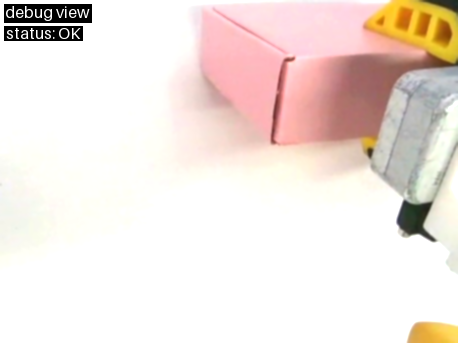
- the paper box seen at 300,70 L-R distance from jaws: Right 4.3 centimeters
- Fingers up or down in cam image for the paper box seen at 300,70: Up
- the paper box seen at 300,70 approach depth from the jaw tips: 11.1 centimeters
